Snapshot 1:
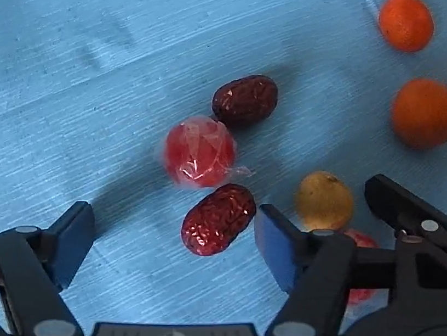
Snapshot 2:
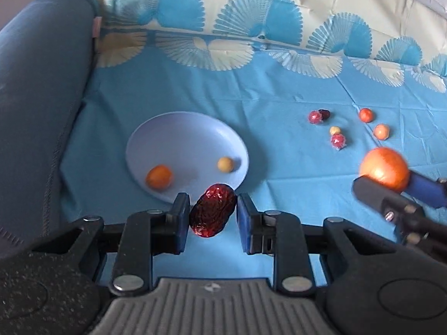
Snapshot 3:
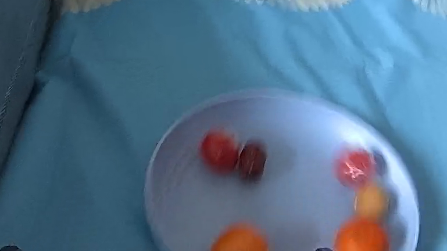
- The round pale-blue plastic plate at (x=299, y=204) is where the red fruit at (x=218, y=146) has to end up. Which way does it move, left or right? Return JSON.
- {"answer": "right"}
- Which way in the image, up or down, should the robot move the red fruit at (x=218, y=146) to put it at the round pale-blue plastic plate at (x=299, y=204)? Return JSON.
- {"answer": "down"}
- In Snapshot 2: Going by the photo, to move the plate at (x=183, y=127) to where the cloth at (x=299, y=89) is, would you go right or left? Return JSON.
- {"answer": "right"}
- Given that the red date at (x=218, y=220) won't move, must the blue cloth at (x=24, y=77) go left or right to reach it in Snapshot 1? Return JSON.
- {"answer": "right"}
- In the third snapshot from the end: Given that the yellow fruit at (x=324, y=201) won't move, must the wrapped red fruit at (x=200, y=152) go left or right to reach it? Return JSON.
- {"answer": "right"}
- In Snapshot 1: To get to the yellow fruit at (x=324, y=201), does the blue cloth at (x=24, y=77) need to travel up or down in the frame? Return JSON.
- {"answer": "down"}
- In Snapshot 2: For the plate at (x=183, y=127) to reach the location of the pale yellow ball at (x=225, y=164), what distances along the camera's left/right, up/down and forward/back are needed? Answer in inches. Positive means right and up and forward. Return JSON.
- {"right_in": 2.9, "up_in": -2.4, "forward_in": -2.3}
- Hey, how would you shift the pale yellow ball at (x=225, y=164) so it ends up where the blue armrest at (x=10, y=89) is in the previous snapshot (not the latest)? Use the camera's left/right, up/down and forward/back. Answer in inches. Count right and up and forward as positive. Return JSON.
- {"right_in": -11.7, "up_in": 4.4, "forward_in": -5.8}
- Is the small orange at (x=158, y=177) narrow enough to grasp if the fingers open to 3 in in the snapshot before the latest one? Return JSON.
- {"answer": true}
